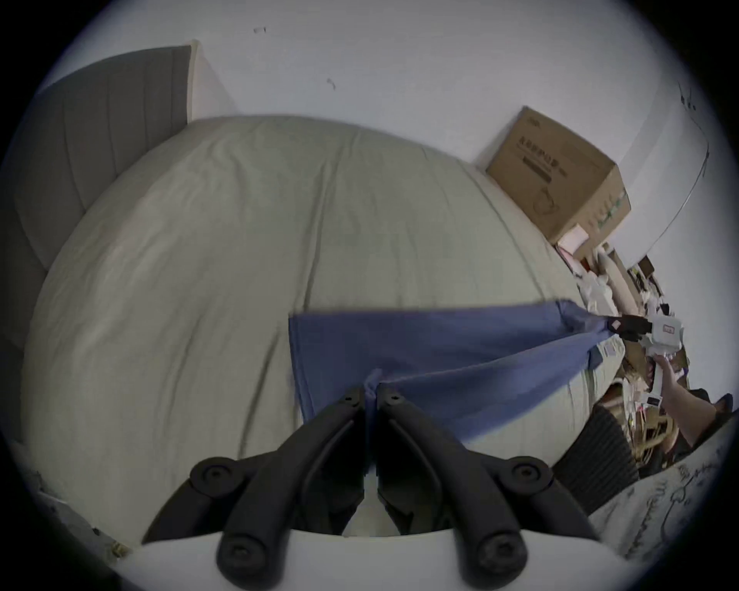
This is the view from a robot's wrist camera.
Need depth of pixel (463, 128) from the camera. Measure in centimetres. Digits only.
80.4
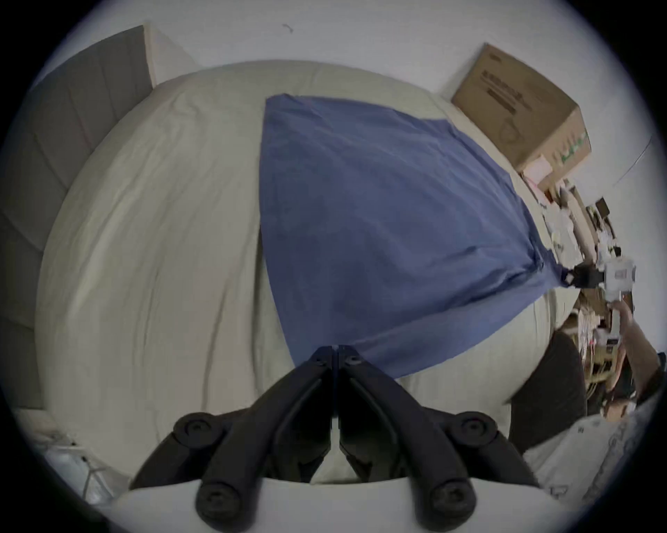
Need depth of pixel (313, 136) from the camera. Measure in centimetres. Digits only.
26.0
